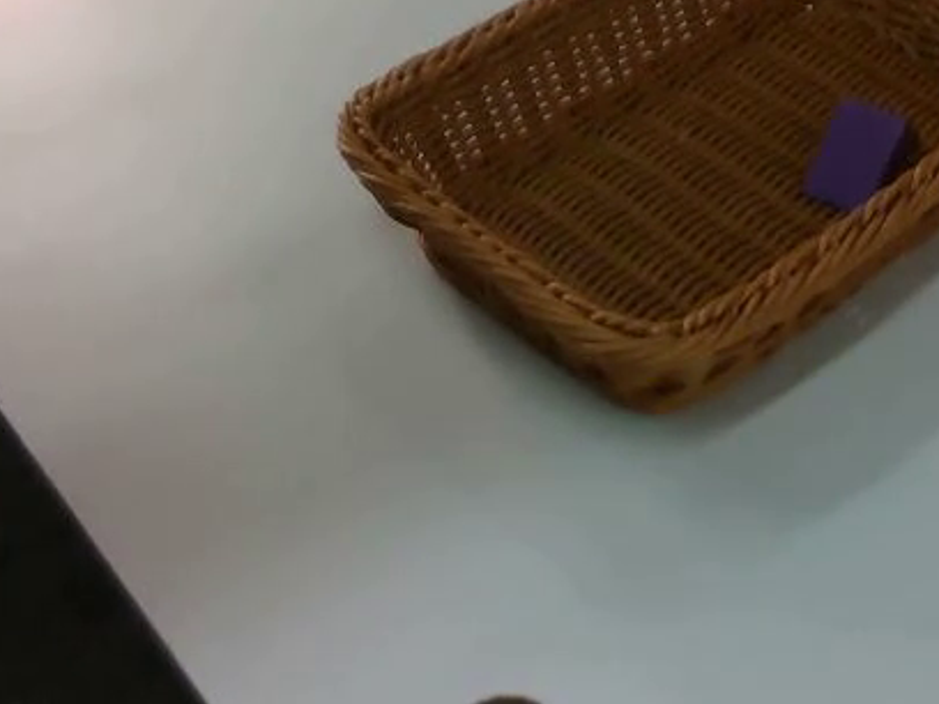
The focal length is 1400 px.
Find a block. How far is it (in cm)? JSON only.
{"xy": [859, 152], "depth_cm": 55.9}
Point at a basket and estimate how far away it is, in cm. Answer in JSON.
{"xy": [562, 300], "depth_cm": 46.4}
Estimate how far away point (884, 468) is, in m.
0.491
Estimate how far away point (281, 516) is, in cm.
48.4
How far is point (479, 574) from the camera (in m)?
0.466
